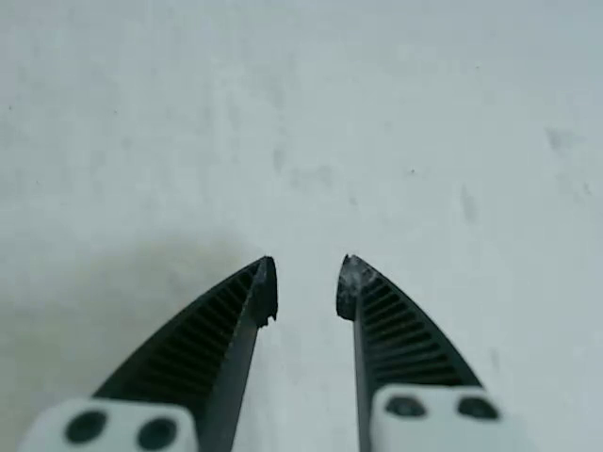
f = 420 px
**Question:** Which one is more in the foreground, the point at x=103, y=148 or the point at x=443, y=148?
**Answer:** the point at x=103, y=148

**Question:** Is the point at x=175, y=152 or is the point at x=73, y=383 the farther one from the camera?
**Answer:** the point at x=175, y=152

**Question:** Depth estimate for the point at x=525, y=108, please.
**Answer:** 23.1 cm

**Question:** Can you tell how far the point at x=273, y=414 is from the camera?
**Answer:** 16.6 cm

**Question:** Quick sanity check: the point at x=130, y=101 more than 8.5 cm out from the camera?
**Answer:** yes

